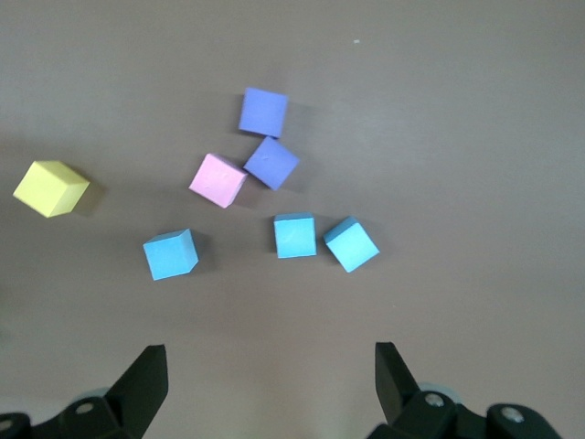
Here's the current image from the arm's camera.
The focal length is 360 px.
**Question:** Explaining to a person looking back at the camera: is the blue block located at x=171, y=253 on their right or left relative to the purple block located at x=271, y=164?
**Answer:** right

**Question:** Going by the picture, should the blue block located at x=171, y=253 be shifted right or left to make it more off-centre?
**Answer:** left

